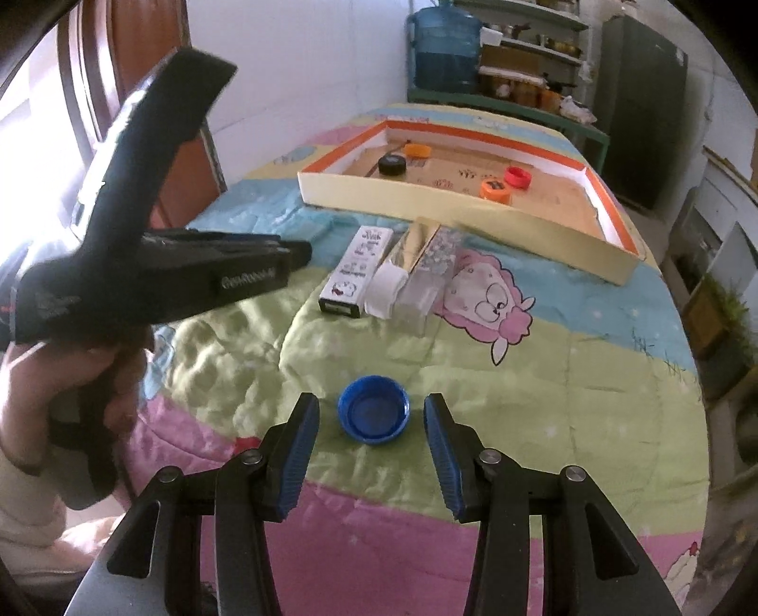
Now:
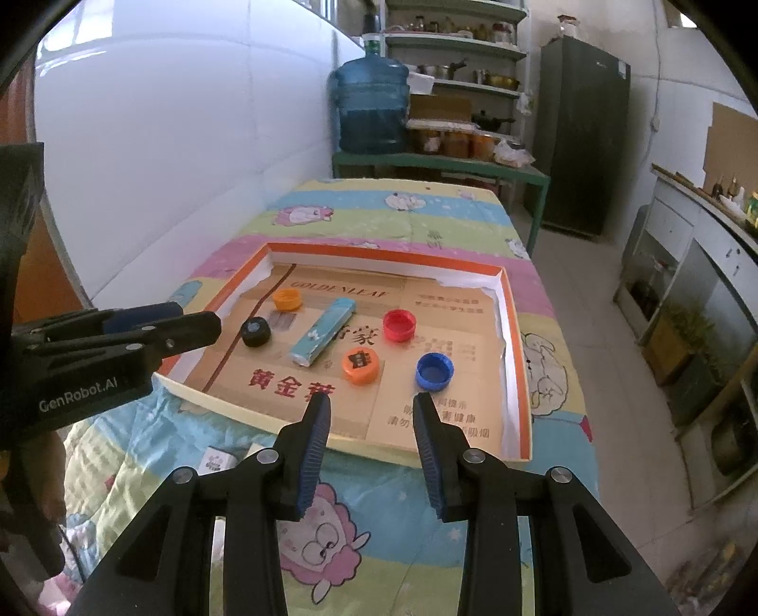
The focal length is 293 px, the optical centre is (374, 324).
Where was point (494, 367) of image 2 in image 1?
[592, 220]
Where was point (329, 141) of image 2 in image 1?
[405, 76]
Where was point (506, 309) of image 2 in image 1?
[594, 190]
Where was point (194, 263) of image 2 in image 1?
[302, 138]
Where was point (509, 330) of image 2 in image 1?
[599, 200]
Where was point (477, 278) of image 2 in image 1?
[567, 171]
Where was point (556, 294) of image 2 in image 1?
hidden
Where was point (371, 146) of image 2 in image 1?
[445, 85]
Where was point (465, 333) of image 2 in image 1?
[566, 197]
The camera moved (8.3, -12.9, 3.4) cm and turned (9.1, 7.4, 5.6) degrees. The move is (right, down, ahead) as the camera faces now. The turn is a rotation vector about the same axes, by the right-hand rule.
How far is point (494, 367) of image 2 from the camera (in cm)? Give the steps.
Match in image 1: (592, 220)
Lens distortion: too large to triangulate
Estimated depth ≈ 24.2 cm
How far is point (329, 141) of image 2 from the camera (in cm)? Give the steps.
Match in image 1: (405, 76)
Lens distortion: too large to triangulate
Estimated depth ≈ 87.8 cm
